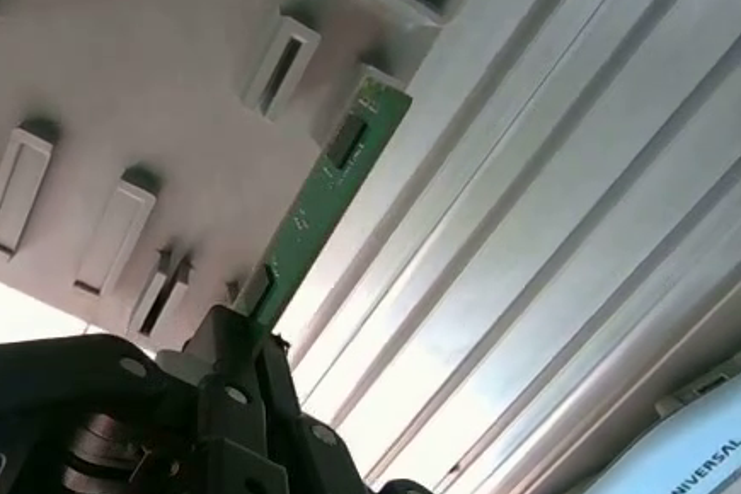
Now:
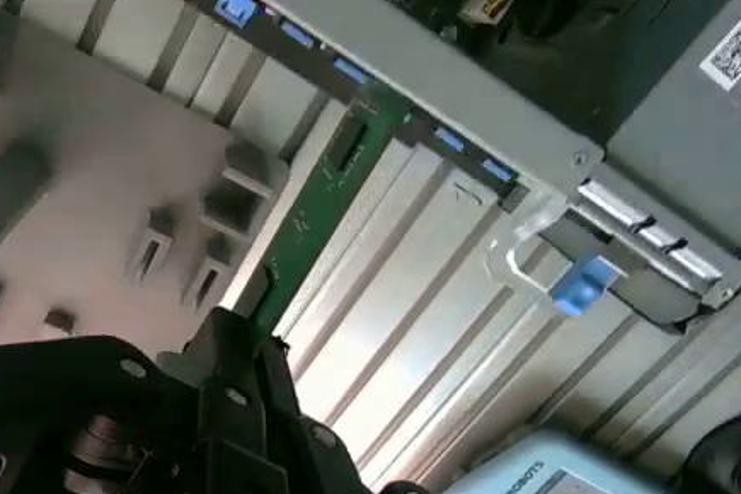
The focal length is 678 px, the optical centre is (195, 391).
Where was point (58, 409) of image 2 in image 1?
on the gripper
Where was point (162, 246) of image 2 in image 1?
[306, 47]
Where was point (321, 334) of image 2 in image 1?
[499, 206]
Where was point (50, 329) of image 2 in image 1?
[128, 193]
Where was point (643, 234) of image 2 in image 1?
out of view
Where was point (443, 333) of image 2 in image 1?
[670, 203]
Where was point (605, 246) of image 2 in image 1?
out of view
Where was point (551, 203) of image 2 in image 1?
out of view
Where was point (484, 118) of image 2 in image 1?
out of view
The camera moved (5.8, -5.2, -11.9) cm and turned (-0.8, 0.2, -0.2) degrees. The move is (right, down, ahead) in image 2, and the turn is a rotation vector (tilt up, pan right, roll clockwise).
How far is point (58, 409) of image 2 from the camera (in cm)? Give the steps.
Match in image 1: it moves with the camera, so can't triangulate
Depth: about 10.5 cm
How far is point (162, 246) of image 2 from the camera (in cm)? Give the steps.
Match in image 1: (306, 47)
Lens distortion: small
Without the rotation = (306, 47) rotated by (0.8, -0.2, 0.2) degrees = (306, 36)
Parallax in y = 36 - 246 = -210 px
Pixels from centre = 36 - 391 = -355 px
Depth = (focal length * move down - pixels from centre * move ahead) / parallax = (678 * (-5.2) - (-355) * (-11.9)) / (-210) = (-3525.6 - 4224.5) / (-210) = -7750.1 / (-210) = 36.9 cm
